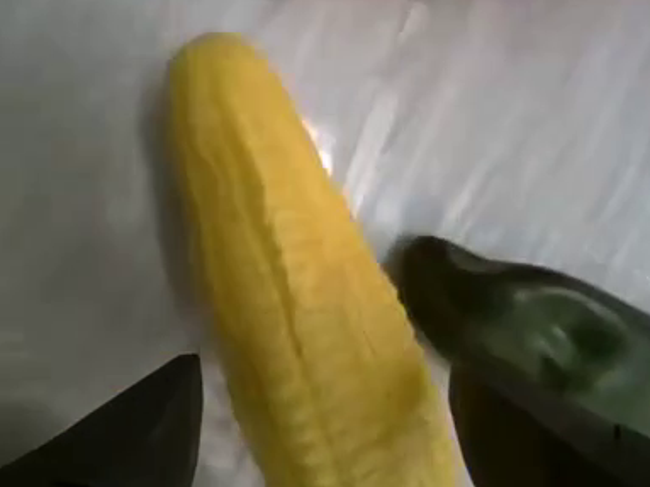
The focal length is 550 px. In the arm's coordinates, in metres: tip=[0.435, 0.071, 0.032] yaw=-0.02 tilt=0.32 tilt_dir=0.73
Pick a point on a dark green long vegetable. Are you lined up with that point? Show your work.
Dark green long vegetable: at (574, 341)
Where the gripper would land: (324, 379)
Offset right in the image ≈ 0.059 m
Offset up in the image ≈ 0.004 m
Image right, in the arm's axes = (cos(yaw), sin(yaw)) = (cos(-0.02), sin(-0.02)) = (1.000, -0.020)
Image up, in the arm's axes = (-sin(yaw), cos(yaw)) = (0.020, 1.000)
Move = offset right × image right + offset up × image up = 0.059 × (1.000, -0.020) + 0.004 × (0.020, 1.000) = (0.059, 0.003) m
Target = tip + move = (0.435, 0.071) + (0.059, 0.003) = (0.494, 0.074) m
Distance to move = √(0.059² + 0.003²) = 0.059 m
Lined up (within 0.02 m)? 0.059 ≥ 0.02, so no
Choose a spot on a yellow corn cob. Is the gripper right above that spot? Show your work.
Yellow corn cob: at (285, 319)
Where the gripper would land: (324, 379)
Offset right in the image ≈ -0.010 m
Offset up in the image ≈ 0.014 m
Image right, in the arm's axes = (cos(yaw), sin(yaw)) = (cos(-0.02), sin(-0.02)) = (1.000, -0.020)
Image up, in the arm's axes = (-sin(yaw), cos(yaw)) = (0.020, 1.000)
Move = offset right × image right + offset up × image up = -0.010 × (1.000, -0.020) + 0.014 × (0.020, 1.000) = (-0.010, 0.014) m
Target = tip + move = (0.435, 0.071) + (-0.010, 0.014) = (0.425, 0.085) m
Distance to move = √((-0.010)² + 0.014²) = 0.017 m
Lined up (within 0.02 m)? 0.017 < 0.02, so yes
